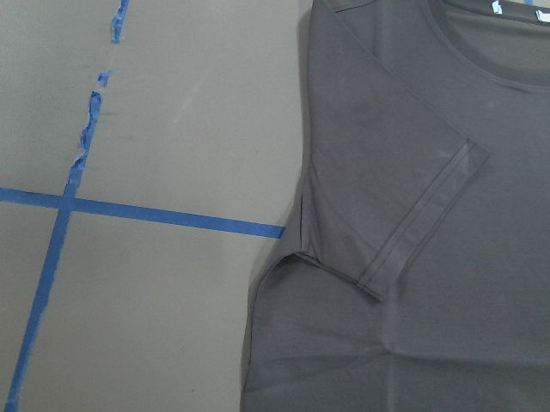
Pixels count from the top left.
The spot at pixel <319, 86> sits 14 in from the camera.
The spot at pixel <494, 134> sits 14 in from the camera.
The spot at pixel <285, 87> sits 14 in from the camera.
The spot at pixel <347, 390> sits 11 in from the camera.
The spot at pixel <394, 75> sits 15 in from the camera.
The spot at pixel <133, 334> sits 11 in from the camera.
